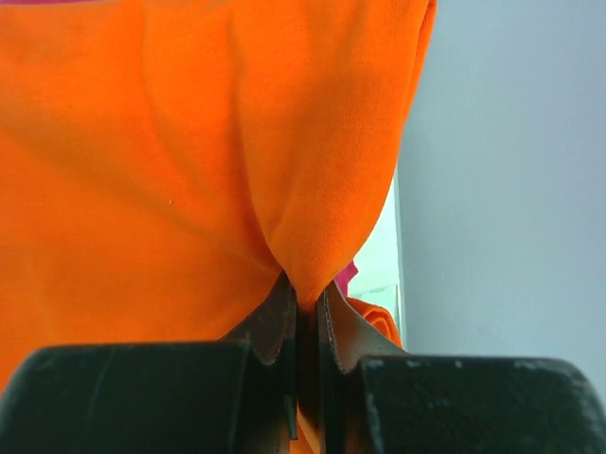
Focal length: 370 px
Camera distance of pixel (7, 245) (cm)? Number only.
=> 16.8
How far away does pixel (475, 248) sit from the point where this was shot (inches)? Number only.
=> 14.3
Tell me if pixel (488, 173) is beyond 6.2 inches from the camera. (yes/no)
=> yes
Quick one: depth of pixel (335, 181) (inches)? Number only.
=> 4.8
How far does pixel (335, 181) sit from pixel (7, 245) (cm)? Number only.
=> 15.5
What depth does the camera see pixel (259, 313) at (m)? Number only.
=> 0.096
